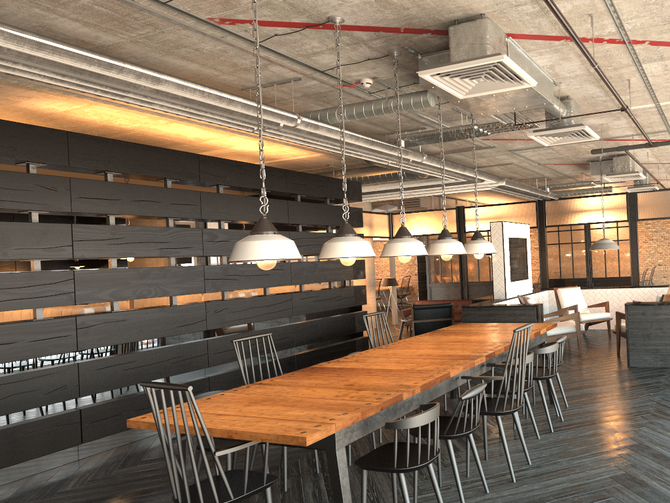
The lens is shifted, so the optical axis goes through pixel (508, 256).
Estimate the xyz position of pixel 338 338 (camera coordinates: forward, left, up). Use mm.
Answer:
(7638, 2368, -1140)

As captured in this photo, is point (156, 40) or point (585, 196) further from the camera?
point (585, 196)

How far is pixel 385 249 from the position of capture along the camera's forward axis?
3999 mm

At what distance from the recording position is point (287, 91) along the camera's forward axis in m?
4.90

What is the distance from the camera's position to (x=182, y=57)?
4.00 meters

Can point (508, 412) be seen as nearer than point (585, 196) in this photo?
Yes

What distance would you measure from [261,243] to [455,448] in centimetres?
243

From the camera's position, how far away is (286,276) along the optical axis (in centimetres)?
670

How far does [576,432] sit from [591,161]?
5845 millimetres

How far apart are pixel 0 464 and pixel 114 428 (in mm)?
814

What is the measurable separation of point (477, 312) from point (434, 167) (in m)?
2.21

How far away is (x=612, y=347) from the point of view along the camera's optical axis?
8.63 metres

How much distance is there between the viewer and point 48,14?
3254 mm

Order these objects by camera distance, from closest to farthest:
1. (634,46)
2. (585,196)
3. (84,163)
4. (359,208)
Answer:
(634,46), (84,163), (359,208), (585,196)

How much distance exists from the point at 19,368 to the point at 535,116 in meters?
5.17

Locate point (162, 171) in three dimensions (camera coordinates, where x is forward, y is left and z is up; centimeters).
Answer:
(528, 335, 83)

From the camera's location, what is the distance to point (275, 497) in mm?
3606

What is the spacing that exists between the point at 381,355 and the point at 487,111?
2.38 m

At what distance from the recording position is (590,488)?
3493mm

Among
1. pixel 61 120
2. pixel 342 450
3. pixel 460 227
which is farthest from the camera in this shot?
pixel 460 227

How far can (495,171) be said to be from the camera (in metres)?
10.00

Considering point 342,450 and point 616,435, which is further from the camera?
point 616,435

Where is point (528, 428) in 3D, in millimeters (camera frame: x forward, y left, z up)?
(4797, -187, -1506)
